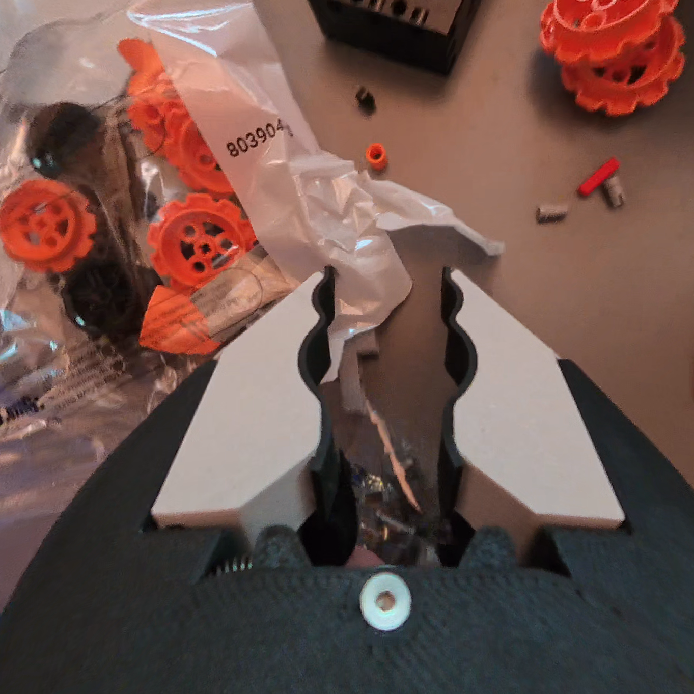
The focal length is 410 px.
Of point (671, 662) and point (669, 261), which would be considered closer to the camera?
point (671, 662)

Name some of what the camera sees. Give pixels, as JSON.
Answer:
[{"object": "clear plastic bag", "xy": [270, 124]}]

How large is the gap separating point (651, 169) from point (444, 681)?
0.169 meters

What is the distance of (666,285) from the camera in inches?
5.36

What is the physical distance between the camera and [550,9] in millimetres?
126

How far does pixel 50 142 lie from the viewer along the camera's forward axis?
0.171 meters

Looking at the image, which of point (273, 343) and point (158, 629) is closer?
point (158, 629)

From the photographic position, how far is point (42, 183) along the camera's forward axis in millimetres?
175

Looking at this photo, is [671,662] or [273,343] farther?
[273,343]

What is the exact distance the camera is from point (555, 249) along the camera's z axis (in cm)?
14.5

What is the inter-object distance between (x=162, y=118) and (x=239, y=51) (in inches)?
1.54

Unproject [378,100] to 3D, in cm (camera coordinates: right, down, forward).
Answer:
(1.4, -10.1, 15.8)

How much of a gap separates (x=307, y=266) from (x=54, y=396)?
109mm

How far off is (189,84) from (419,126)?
0.084 meters

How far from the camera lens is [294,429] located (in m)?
0.079

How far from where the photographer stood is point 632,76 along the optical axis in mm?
130

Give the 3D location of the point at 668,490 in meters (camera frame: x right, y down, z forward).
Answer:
(0.052, 0.022, 0.062)

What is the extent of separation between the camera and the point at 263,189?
14.7 cm
